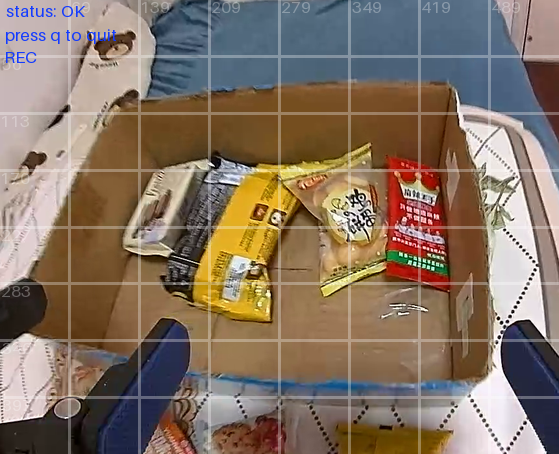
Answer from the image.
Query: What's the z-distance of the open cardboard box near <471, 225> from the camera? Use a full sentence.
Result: From where the picture was taken, the open cardboard box near <471, 225> is about 25.5 cm away.
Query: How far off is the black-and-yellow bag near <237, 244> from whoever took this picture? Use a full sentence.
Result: From the lens, the black-and-yellow bag near <237, 244> is about 35.2 cm away.
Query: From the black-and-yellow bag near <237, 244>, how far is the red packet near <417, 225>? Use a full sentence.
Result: From the black-and-yellow bag near <237, 244> to the red packet near <417, 225> it is 15.9 cm.
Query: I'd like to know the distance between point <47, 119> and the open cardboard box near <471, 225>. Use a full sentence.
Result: The distance of point <47, 119> from the open cardboard box near <471, 225> is about 143.5 cm.
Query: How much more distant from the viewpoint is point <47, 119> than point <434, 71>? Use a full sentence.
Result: The distance from the camera to point <47, 119> exceeds that to point <434, 71> by 26.4 cm.
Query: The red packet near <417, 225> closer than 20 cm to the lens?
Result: No
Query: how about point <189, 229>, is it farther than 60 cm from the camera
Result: No
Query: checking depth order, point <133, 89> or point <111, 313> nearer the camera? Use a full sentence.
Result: Looking at point <133, 89> and point <111, 313>, what sits nearer the lens is point <111, 313>.
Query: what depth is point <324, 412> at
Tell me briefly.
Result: The z-distance from the camera to point <324, 412> is 29.3 cm.
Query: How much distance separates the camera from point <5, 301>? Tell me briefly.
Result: Point <5, 301> has a depth from the camera of 12.1 cm.
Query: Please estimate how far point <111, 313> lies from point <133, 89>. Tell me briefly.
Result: As the crow flies, point <111, 313> to point <133, 89> is 108.5 cm.
